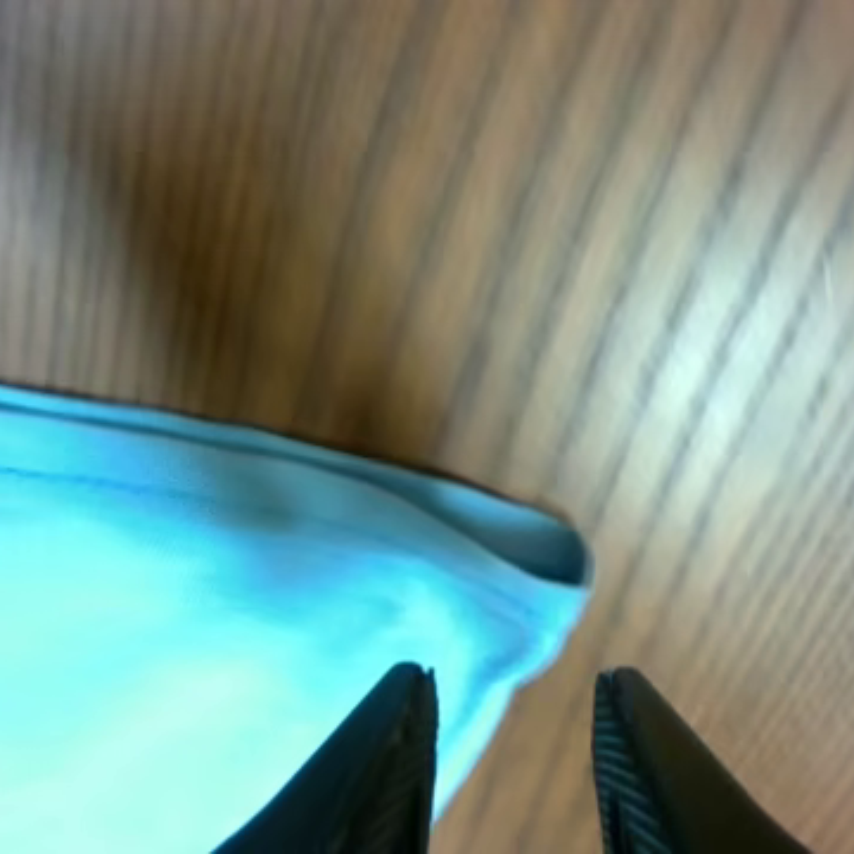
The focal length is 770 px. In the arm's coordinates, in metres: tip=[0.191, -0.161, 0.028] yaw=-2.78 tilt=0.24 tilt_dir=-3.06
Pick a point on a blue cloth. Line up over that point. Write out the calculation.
Blue cloth: pixel (100, 594)
Going straight down, the gripper lands at: (460, 532)
Offset right in the picture ≈ -0.057 m
Offset up in the picture ≈ -0.003 m
Picture right, in the arm's axes = (cos(yaw), sin(yaw)) = (cos(-2.78), sin(-2.78)) = (-0.935, -0.354)
Picture up, in the arm's axes = (-sin(yaw), cos(yaw)) = (0.354, -0.935)
Move = offset right * picture right + offset up * picture up = -0.057 * (-0.935, -0.354) + (-0.003) * (0.354, -0.935) = (0.052, 0.023) m
New position = tip + move = (0.191, -0.161) + (0.052, 0.023) = (0.243, -0.138) m
Distance to move = sqrt(0.052^2 + 0.023^2) = 0.057 m
Already lined up (within 0.02 m)? 0.057 >= 0.02, so no
